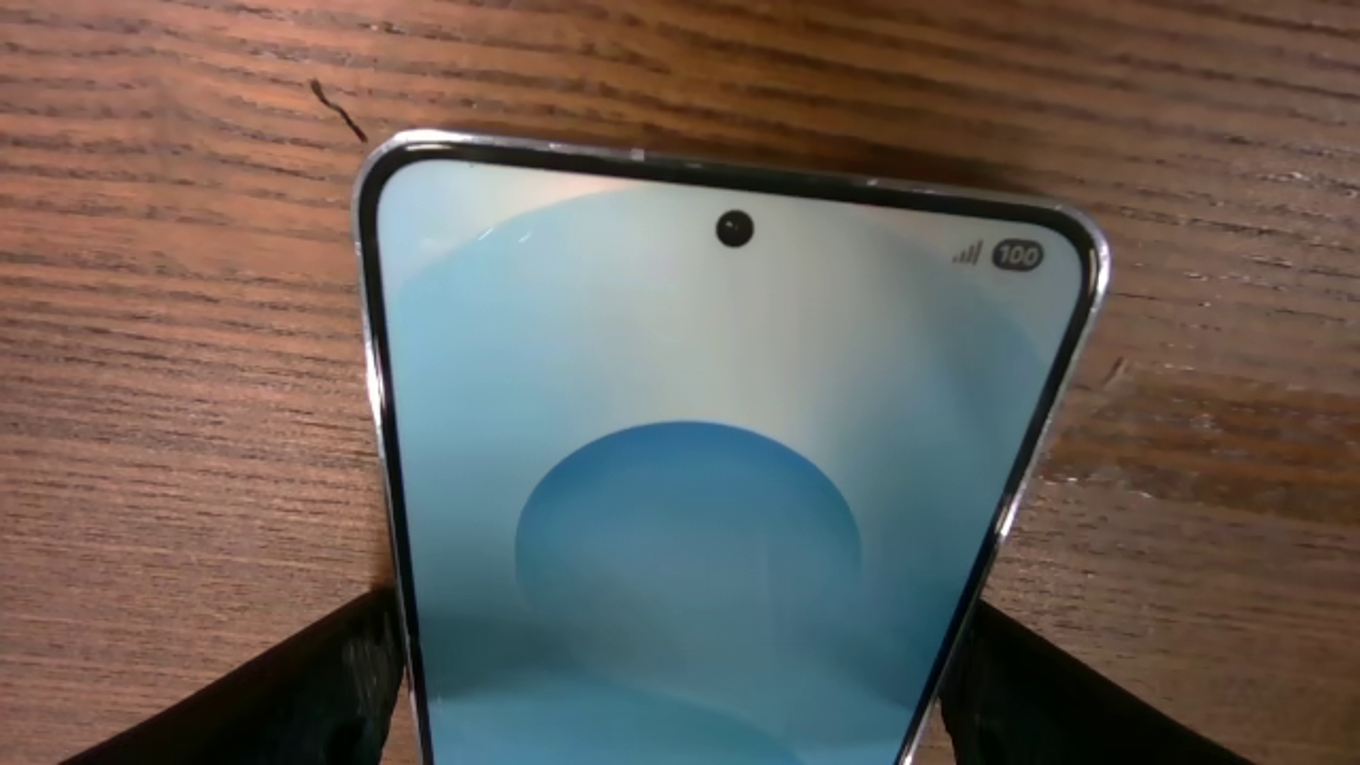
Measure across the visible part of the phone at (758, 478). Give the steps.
Real size ≈ 7.1 cm
Endpoints: (380, 441), (1014, 504)
Apparent size = √((1014 − 380)² + (504 − 441)²) = 637 px
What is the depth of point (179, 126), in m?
0.07
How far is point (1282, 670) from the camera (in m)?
0.10
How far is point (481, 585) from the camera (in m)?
0.08
